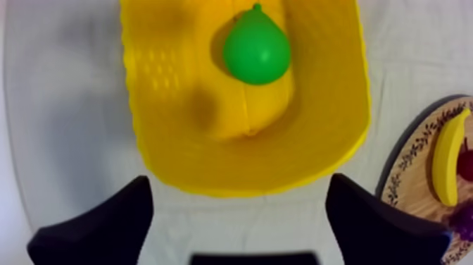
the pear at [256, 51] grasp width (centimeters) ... 6
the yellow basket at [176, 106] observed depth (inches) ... 11
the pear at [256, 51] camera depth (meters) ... 0.23
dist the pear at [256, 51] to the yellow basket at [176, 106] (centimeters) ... 10
